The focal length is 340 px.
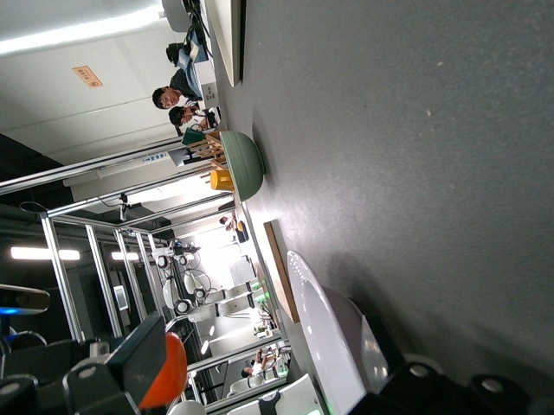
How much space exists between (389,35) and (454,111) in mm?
44

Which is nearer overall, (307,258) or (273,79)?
(273,79)

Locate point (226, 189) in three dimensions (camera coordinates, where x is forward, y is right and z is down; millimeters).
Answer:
(1084, -174, -61)

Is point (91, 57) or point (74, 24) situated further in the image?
point (91, 57)

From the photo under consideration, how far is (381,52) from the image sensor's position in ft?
0.454

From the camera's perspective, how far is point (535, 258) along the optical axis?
0.095 meters

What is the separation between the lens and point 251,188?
58.4cm

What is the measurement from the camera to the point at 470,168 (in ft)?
0.357

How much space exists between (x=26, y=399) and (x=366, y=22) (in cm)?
18.1

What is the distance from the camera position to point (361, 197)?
0.671 ft

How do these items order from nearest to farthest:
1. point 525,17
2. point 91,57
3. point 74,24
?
point 525,17 → point 74,24 → point 91,57

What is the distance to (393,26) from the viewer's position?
0.126m

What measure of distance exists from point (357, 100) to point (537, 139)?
0.325 feet

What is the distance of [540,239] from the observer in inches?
3.59

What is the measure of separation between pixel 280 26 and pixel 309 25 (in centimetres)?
7.0

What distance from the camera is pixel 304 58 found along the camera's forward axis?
9.03 inches

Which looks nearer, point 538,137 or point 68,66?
point 538,137

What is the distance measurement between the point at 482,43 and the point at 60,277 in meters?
2.342

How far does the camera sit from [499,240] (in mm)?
106

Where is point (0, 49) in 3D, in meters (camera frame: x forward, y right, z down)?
(2.885, -2.423, -1.378)

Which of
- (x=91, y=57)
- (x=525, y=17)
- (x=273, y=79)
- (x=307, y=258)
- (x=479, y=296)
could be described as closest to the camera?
(x=525, y=17)

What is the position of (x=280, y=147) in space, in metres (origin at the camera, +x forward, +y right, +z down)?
(0.403, 0.000, -0.074)

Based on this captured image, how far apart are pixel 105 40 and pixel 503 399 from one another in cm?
385.7
